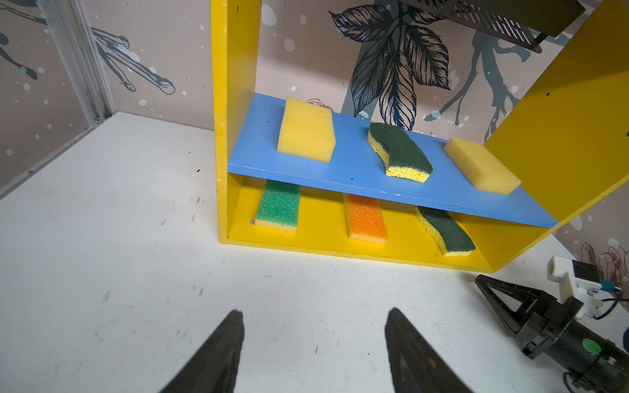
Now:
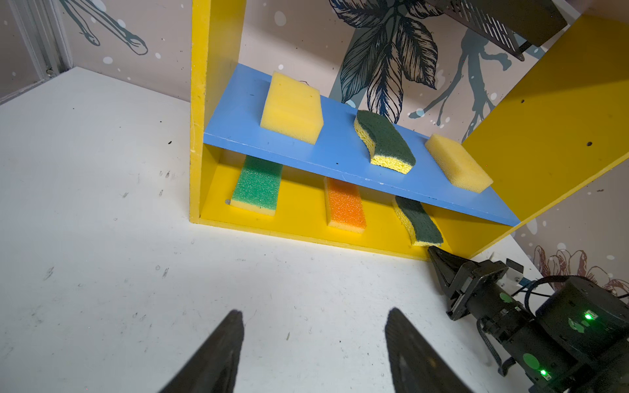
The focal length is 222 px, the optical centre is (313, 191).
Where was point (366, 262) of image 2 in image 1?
[390, 272]
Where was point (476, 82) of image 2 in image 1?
[494, 77]
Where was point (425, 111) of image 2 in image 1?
[441, 112]
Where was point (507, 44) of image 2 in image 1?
[521, 38]
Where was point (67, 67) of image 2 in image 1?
[110, 113]
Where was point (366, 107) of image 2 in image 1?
[379, 116]
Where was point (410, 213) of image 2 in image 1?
[436, 221]
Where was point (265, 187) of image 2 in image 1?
[286, 205]
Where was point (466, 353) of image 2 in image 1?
[507, 365]
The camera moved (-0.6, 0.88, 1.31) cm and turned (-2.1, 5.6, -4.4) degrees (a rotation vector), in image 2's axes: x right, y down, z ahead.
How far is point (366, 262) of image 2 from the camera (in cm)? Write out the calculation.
Same point in image 1: (390, 272)
Lens distortion: small
With the camera's turn undone = (390, 272) rotated by (2.1, -5.6, 4.4) degrees = (360, 265)
Disparity in x = 360 − 366 = -6 px, too small to triangulate
Depth ≈ 37.6 cm
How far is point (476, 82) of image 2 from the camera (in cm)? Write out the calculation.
Same point in image 1: (494, 77)
Lens distortion: small, but non-square pixels can throw off triangulation
Depth ≈ 55.4 cm
